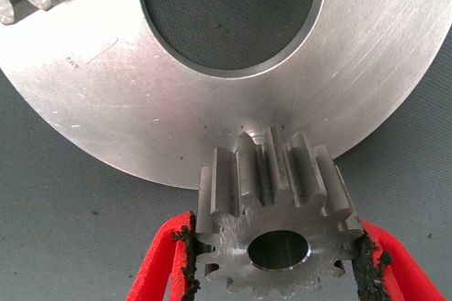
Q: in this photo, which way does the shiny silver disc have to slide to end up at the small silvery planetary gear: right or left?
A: Right
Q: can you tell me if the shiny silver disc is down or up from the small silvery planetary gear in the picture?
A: Up
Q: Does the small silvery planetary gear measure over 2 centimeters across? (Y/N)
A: Y
